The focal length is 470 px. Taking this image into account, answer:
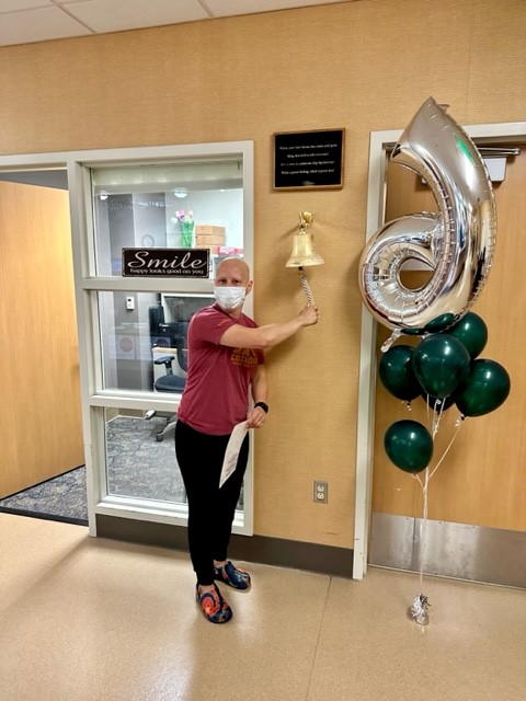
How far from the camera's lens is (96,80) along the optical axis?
2410 mm

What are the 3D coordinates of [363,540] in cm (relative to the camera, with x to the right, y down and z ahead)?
(51, 97, 239)

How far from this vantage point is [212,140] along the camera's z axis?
230 centimetres

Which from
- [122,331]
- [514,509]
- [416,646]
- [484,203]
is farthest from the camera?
[122,331]

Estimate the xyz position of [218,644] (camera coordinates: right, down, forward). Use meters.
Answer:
(-0.19, 1.25, 1.99)

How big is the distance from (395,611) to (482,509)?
0.67 metres

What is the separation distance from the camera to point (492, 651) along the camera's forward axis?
196 cm

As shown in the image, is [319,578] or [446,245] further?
[319,578]

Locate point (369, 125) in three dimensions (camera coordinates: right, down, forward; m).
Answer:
(0.48, -1.01, 2.10)

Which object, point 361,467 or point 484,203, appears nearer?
point 484,203

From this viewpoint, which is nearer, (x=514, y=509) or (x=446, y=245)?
(x=446, y=245)

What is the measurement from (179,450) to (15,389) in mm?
1767

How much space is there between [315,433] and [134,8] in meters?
2.16

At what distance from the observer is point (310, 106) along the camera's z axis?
2150 mm

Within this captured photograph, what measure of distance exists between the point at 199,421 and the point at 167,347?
2.45ft

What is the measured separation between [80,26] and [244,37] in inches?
32.8

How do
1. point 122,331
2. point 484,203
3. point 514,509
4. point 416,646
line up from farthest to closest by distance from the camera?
point 122,331 → point 514,509 → point 416,646 → point 484,203

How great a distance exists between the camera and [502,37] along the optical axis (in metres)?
1.92

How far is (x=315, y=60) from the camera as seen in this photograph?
2113mm

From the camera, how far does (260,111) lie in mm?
2211

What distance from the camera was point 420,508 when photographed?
2449 mm

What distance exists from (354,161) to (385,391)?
1.12m

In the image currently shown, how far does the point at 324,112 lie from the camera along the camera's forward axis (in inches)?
84.2
